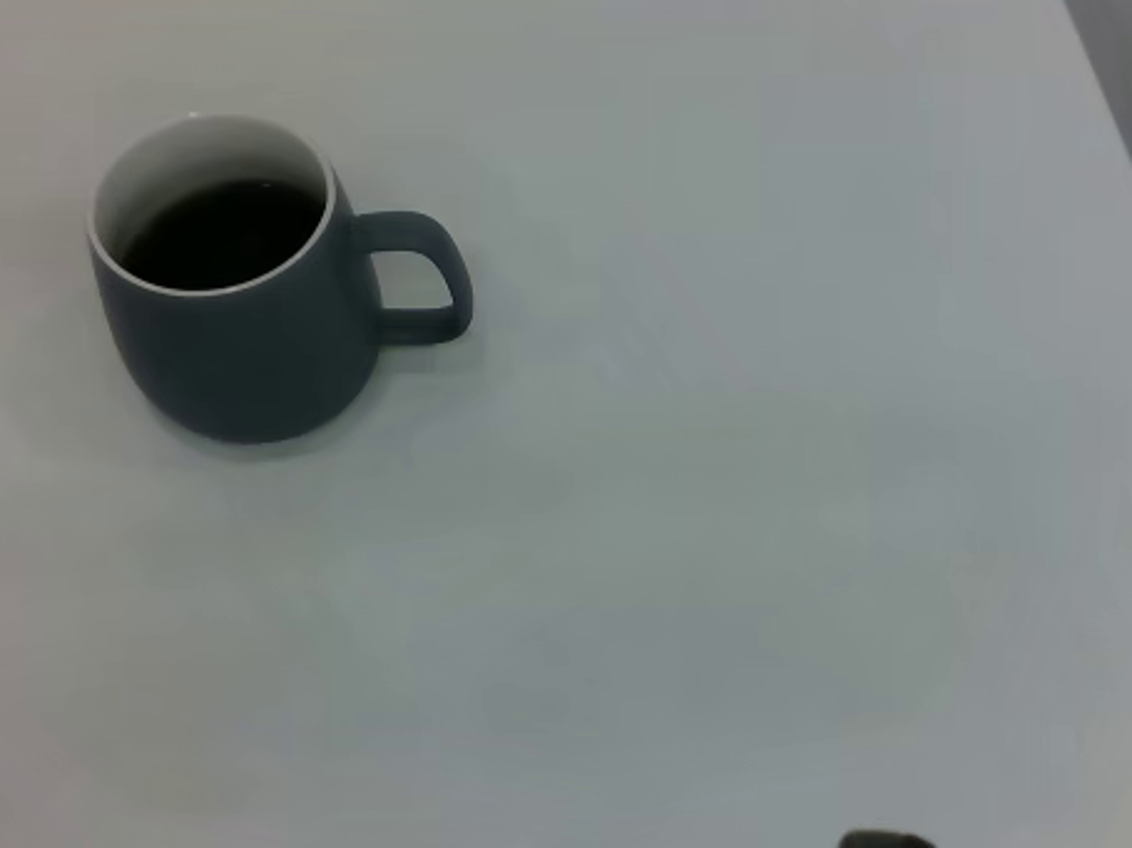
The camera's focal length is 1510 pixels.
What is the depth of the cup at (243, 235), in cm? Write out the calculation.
Real size ≈ 11.7 cm
Edges: (172, 126), (352, 400)
Apparent size = √((352 - 172)² + (400 - 126)²) = 328 px
Depth = focal length × real size / apparent size = 1510 × 11.7 / 328 = 53.9 cm
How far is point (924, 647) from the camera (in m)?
0.524
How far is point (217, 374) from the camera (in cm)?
52.3
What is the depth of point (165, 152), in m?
0.550
